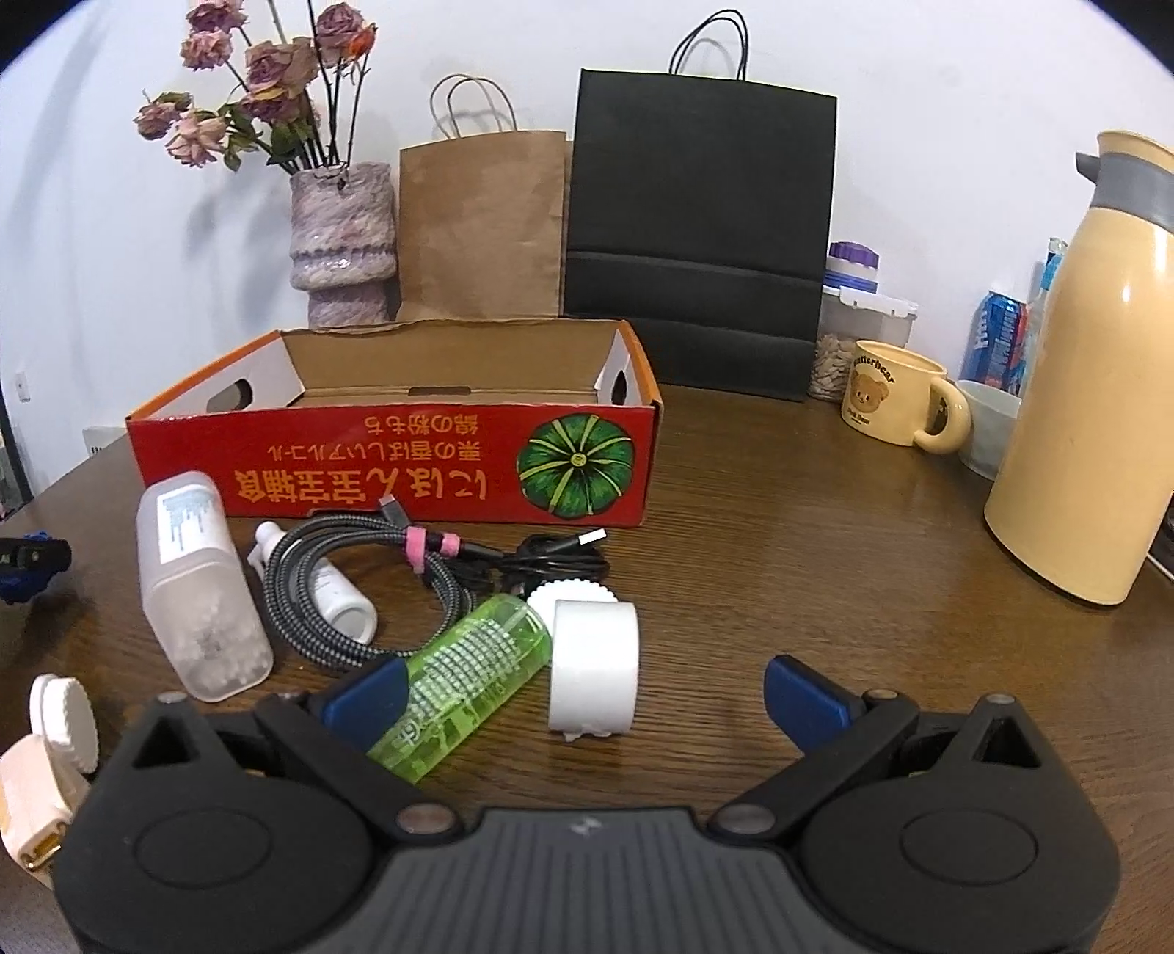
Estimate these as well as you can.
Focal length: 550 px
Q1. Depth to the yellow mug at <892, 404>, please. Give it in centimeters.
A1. approx. 43.5 cm

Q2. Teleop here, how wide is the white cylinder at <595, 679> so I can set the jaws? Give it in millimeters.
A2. approx. 27 mm

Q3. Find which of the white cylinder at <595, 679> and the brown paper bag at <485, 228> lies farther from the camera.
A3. the brown paper bag

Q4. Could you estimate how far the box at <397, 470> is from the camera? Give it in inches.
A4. approx. 11.0 in

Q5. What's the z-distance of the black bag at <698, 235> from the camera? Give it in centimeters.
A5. approx. 46.8 cm

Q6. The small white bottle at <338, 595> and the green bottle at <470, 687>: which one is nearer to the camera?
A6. the green bottle

